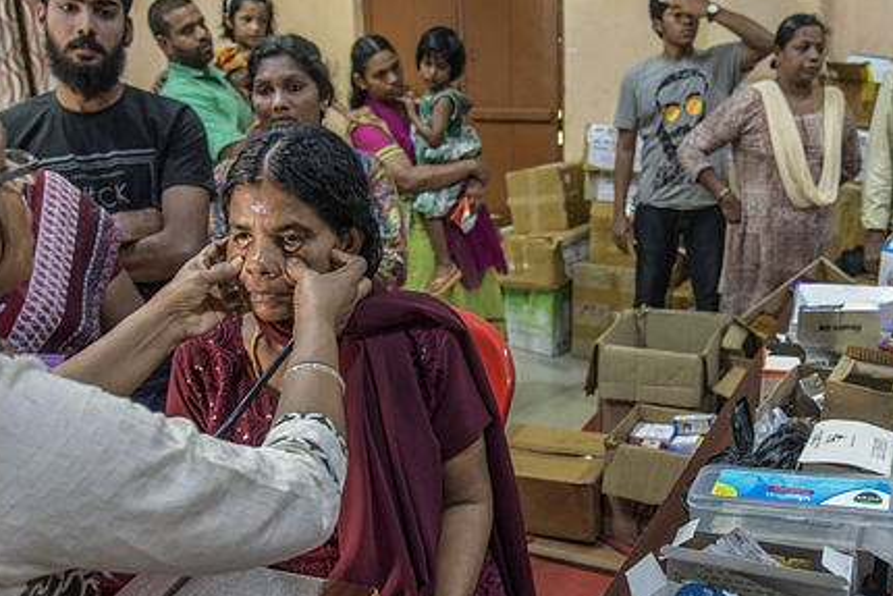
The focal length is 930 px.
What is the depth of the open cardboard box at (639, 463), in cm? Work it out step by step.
Edges: (646, 404), (646, 505)
True size ≈ 30.9 cm
Size in pixels = 505 − 404 = 101 px
Depth = focal length × true size ÷ size in pixels = 930 × 30.9 ÷ 101 = 284.5 cm
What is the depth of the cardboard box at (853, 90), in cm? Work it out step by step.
Edges: (826, 62), (869, 124)
True size ≈ 38.1 cm
Size in pixels = √((869 − 826)² + (124 − 62)²) = 75 px
Depth = focal length × true size ÷ size in pixels = 930 × 38.1 ÷ 75 = 472.4 cm
